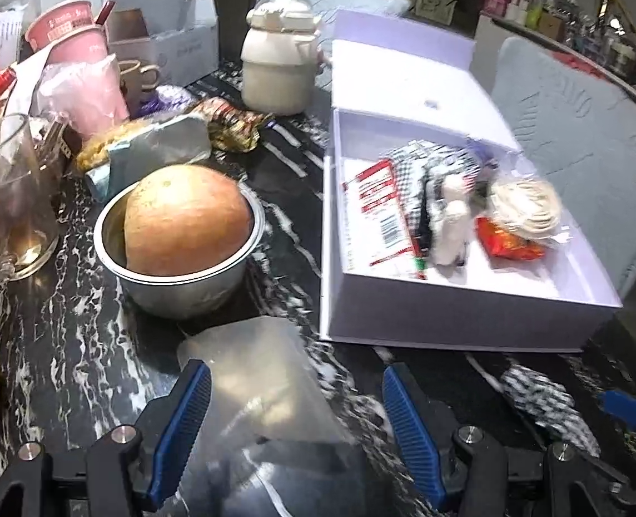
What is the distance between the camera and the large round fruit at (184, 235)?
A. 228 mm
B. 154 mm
B
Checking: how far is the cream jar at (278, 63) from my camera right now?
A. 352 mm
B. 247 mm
A
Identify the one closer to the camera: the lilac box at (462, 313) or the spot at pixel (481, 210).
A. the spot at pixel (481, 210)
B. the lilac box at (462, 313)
B
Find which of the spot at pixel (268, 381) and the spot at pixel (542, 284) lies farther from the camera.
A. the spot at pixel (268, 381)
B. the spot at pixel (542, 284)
B
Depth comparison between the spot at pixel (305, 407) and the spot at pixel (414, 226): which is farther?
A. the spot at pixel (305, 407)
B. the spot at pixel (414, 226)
B
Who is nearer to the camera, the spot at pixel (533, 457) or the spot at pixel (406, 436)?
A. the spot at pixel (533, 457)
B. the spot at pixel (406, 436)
A
